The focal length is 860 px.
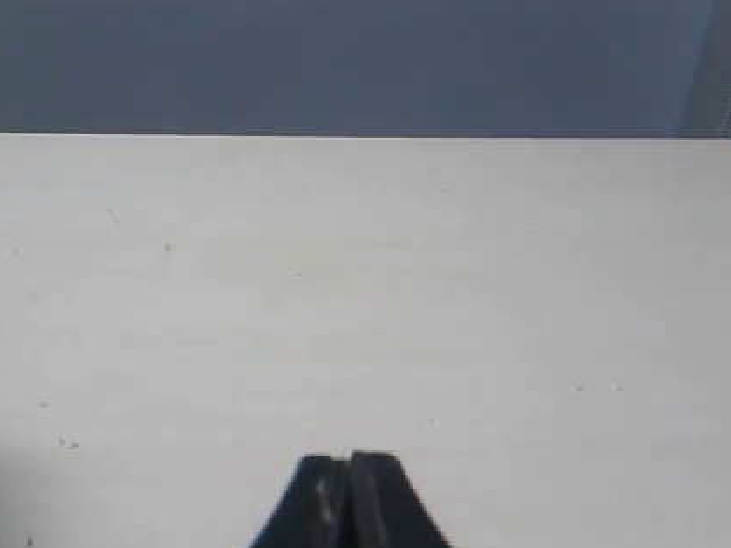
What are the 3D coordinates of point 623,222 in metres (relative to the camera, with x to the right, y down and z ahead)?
(0.171, -0.034, 0.575)

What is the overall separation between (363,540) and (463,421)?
31.4 cm

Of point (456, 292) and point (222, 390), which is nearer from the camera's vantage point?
point (222, 390)

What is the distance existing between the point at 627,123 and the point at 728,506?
0.66 meters

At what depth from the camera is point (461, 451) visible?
383 millimetres

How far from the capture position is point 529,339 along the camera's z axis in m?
0.46

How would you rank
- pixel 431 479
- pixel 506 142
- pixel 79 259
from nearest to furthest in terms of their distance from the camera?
pixel 431 479 → pixel 79 259 → pixel 506 142

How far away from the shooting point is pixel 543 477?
0.37 meters

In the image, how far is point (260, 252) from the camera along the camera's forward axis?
523mm

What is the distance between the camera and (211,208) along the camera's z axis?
22.41 inches

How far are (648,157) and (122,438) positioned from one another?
1.521 feet

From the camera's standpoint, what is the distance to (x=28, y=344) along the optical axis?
437 mm

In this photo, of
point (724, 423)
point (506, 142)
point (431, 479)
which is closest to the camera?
point (431, 479)

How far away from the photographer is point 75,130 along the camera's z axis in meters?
0.88

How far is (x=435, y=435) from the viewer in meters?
0.39

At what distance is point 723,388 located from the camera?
1.408 ft

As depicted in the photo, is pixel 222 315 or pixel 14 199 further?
pixel 14 199

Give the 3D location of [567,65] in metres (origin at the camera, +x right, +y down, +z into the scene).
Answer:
(0.211, -0.218, 0.908)

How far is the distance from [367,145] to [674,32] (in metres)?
0.43

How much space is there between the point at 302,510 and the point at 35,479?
299 millimetres

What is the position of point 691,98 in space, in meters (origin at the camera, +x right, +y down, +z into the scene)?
(0.356, -0.191, 0.951)

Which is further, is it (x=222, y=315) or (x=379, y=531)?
(x=222, y=315)

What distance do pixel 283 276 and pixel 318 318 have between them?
0.154 feet
